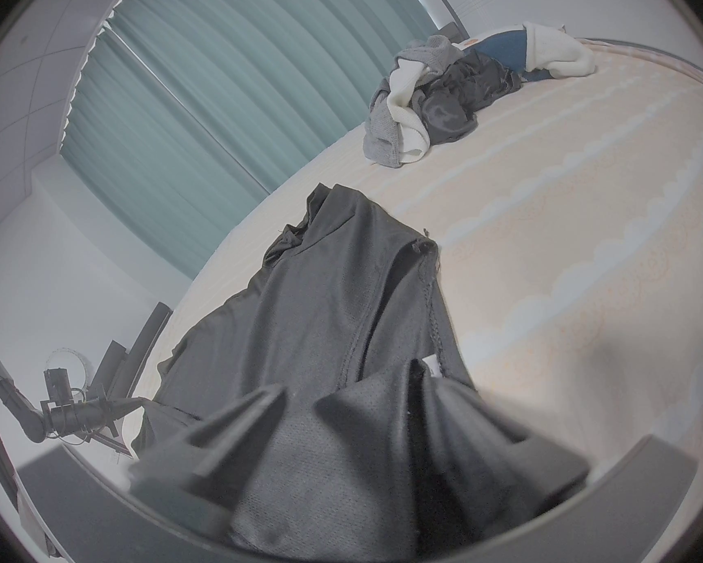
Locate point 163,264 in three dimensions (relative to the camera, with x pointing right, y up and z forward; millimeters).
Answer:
(-2146, 179, 1909)

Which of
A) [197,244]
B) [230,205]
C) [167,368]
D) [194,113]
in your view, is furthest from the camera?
[197,244]

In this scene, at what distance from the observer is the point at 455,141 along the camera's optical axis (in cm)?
22.2

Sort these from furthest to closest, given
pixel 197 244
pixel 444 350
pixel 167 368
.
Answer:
pixel 197 244, pixel 167 368, pixel 444 350

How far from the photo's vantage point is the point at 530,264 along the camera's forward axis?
91mm

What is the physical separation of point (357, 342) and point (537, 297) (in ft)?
0.33

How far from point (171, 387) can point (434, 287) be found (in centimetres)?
46.2

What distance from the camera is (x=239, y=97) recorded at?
107.5cm

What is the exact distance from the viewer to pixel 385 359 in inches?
4.43

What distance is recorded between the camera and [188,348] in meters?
0.35

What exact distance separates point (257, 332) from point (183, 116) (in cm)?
203.2

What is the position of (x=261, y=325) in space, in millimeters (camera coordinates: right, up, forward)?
(-92, -45, 205)

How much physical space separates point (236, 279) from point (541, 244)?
0.48m

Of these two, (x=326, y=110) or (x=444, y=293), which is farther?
(x=326, y=110)

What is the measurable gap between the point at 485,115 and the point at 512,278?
294 mm

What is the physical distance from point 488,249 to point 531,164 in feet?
0.33

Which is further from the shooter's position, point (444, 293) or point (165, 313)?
point (165, 313)

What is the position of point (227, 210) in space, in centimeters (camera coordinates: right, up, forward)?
(-113.0, 64.3, 169.6)

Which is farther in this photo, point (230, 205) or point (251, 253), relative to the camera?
point (230, 205)

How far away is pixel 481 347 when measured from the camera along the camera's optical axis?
0.283ft

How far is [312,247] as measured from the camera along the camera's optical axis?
24.8 cm

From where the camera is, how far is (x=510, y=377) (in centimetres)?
7.0

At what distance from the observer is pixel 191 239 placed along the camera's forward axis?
192.9cm
